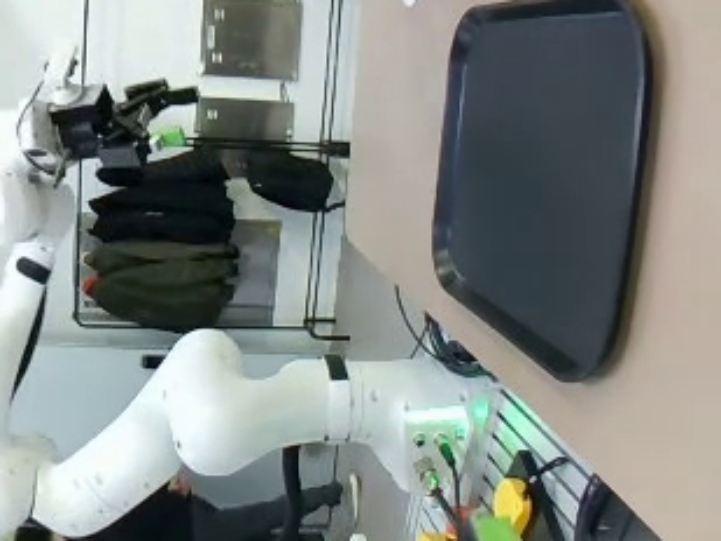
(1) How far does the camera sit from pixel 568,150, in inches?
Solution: ~23.6 inches
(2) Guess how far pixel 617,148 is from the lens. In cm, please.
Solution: ~53.6 centimeters
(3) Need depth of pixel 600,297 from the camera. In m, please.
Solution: ~0.555 meters
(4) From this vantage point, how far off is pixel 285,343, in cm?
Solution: ~446.4 centimeters
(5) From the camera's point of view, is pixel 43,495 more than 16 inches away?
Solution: yes
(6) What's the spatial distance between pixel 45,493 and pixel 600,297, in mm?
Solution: ~747 millimeters
